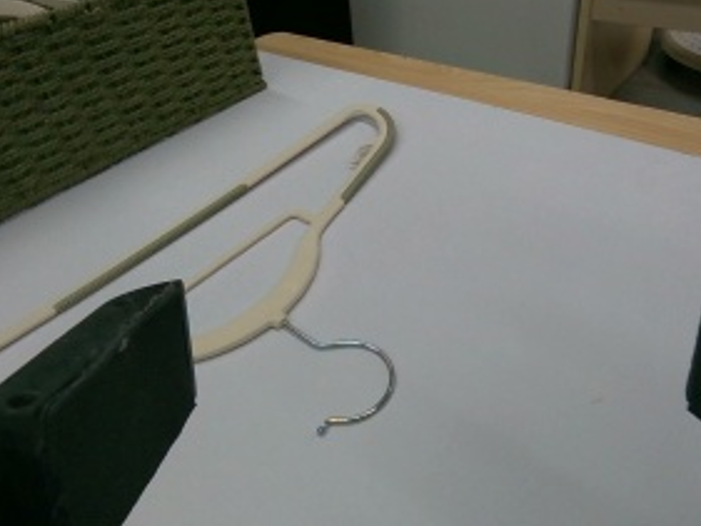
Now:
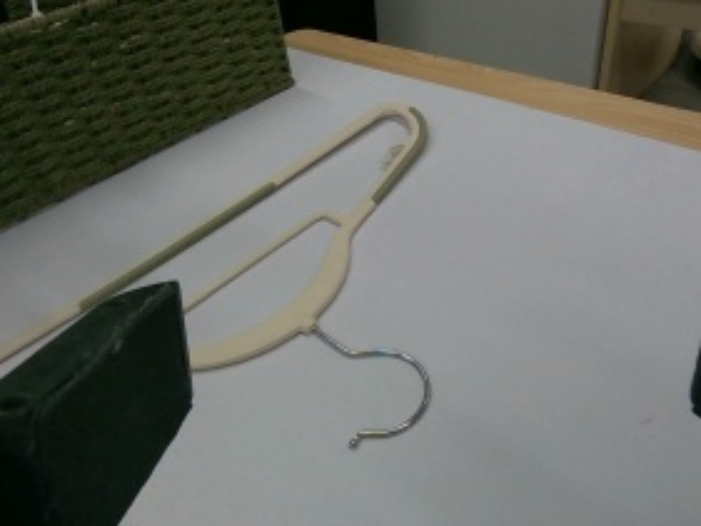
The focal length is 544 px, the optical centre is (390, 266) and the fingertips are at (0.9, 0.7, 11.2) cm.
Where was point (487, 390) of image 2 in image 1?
[450, 377]
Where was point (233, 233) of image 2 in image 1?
[206, 233]
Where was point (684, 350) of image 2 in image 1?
[665, 343]
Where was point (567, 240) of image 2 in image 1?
[531, 234]
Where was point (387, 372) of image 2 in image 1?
[354, 363]
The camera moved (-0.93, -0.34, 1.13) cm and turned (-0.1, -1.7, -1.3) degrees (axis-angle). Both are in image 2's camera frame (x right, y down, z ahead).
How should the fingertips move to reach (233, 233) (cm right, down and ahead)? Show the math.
In image 1: (206, 233)
Lens distortion: small
With the camera's turn undone = (206, 233) rotated by (0.1, 1.7, 1.3) degrees = (225, 228)
Disparity in x = 225 - 233 = -8 px, too small to triangulate
Depth by eye ≈ 35.5 cm
Right of the camera = (x - centre x) * depth / focal length = (233 - 390) * 35.5 / 544 = -10.2 cm
Down from the camera = (y - centre y) * depth / focal length = (233 - 266) * 35.5 / 544 = -2.2 cm
From the fingertips = (right, down, depth) - fingertips = (-10.2, -2.2, 35.5) - (0.9, 0.7, 11.2) = (-11.1, -2.9, 24.3) cm
If I closed now, would that point be between the fingertips? no
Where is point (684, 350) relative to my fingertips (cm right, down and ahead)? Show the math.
In image 1: (665, 343)
Lens distortion: small
With the camera's turn undone = (665, 343) rotated by (0.1, 1.7, 1.3) degrees = (684, 350)
Disparity in x = 684 - 684 = 0 px, too small to triangulate
Depth by eye ≈ 24.8 cm
Right of the camera = (x - centre x) * depth / focal length = (684 - 390) * 24.8 / 544 = 13.4 cm
Down from the camera = (y - centre y) * depth / focal length = (350 - 266) * 24.8 / 544 = 3.8 cm
From the fingertips = (right, down, depth) - fingertips = (13.4, 3.8, 24.8) - (0.9, 0.7, 11.2) = (12.5, 3.1, 13.6) cm
If I closed now, would that point be between the fingertips? no
